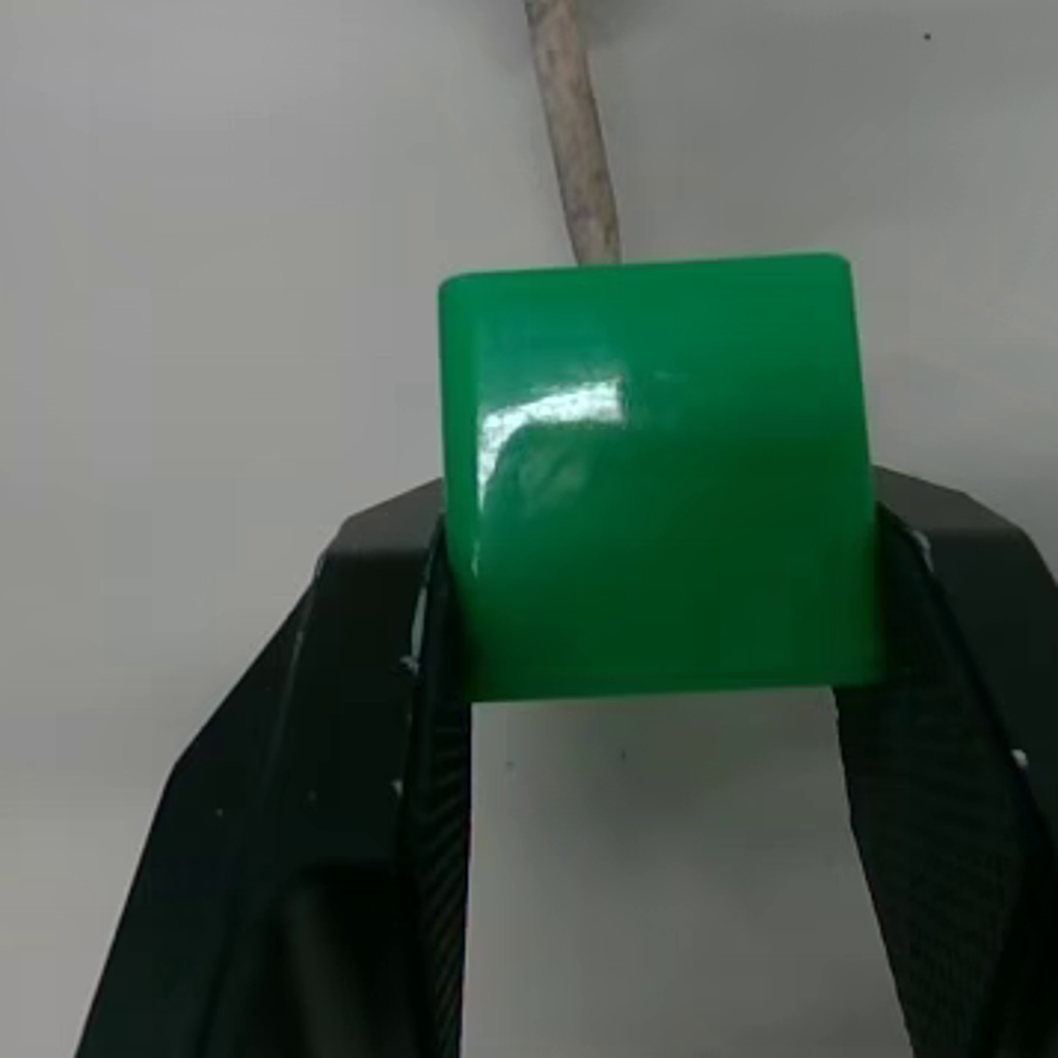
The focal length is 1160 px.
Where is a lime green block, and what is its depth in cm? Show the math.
Pixel: (659, 466)
Edge pixels: (648, 263), (669, 690)
Size in pixels = √((669 - 648)² + (690 - 263)²) = 428 px
True size ≈ 2.9 cm
Depth = focal length · true size / size in pixels = 1160 · 2.9 / 428 = 7.9 cm
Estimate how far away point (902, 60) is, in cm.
12.9
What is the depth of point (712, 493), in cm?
7.9
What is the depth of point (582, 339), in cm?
8.2
